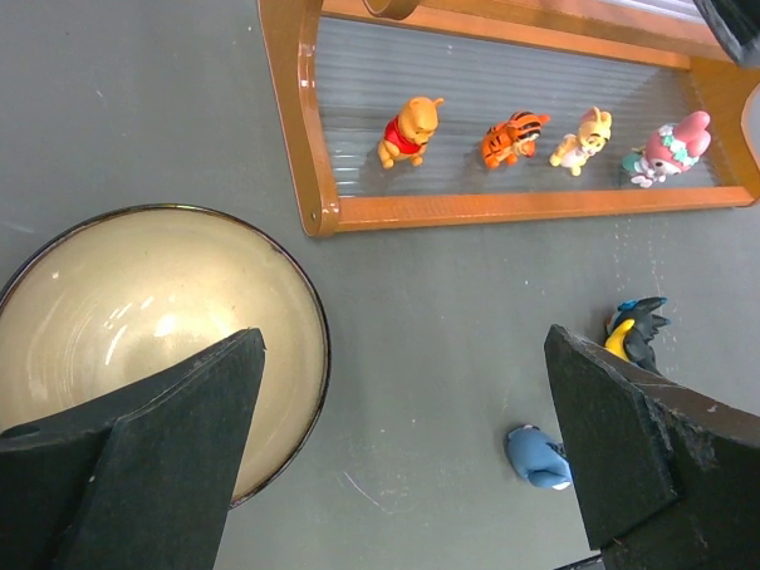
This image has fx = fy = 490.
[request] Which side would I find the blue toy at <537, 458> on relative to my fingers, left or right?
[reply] Right.
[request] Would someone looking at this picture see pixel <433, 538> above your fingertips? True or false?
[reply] False.
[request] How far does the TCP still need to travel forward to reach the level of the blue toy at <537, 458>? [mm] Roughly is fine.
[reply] About 27mm.
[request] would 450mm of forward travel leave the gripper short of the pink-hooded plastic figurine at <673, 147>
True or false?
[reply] False.
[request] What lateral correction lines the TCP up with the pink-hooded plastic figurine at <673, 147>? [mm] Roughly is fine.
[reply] 219mm to the right.
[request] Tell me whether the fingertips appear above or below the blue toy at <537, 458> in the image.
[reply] Above.
